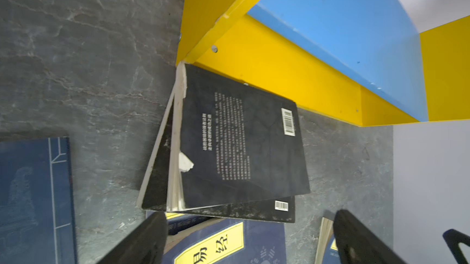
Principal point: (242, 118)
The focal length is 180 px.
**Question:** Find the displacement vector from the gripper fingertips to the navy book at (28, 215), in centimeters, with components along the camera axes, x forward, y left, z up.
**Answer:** (4.5, 16.5, -1.8)

